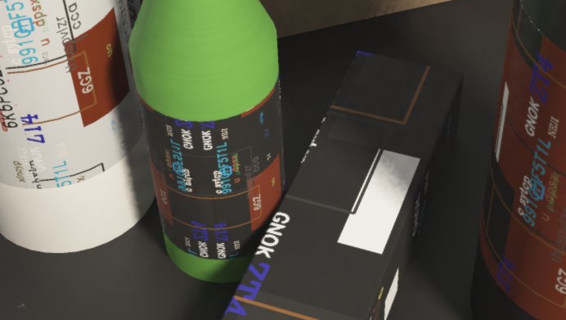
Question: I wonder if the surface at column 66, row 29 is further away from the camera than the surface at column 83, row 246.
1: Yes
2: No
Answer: 2: No

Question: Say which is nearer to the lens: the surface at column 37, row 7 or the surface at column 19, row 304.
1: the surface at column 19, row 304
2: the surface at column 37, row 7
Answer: 2: the surface at column 37, row 7

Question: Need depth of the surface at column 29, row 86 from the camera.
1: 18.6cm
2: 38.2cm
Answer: 2: 38.2cm

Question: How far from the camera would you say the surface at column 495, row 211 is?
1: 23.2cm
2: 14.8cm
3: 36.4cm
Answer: 3: 36.4cm

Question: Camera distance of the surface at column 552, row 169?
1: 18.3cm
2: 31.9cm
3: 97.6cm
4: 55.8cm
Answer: 2: 31.9cm

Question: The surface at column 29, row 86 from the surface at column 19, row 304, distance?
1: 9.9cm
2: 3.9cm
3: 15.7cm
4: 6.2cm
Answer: 1: 9.9cm

